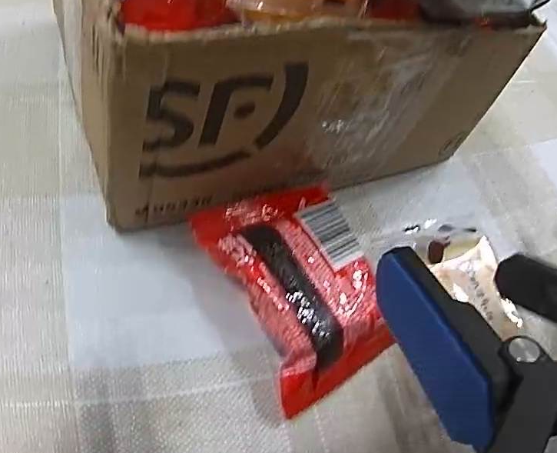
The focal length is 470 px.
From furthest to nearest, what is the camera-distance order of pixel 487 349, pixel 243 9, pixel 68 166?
pixel 68 166 > pixel 243 9 > pixel 487 349

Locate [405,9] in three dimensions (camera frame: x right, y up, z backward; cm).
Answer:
(6.0, 9.2, -19.0)

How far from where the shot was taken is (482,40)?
0.692ft

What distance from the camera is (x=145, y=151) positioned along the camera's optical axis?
0.624 ft

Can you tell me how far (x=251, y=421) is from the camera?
227mm

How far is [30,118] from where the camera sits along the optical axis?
27.7 cm

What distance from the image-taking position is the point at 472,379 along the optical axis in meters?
0.08

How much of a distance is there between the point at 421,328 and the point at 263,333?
0.522 ft

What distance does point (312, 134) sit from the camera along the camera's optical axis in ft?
0.74

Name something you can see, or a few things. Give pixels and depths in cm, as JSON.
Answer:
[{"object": "red packet", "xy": [287, 281], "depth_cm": 22.9}, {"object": "cardboard box", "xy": [270, 104], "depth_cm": 19.0}]

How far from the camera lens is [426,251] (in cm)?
29.0

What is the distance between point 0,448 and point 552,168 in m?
0.47

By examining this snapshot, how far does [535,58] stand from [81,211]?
21.47 inches

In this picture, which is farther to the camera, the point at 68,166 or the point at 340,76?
the point at 68,166

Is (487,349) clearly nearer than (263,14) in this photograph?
Yes

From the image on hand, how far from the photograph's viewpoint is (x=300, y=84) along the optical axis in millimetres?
186

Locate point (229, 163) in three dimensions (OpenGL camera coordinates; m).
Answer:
(-0.023, 0.030, -0.221)

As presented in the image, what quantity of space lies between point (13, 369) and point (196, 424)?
93 mm
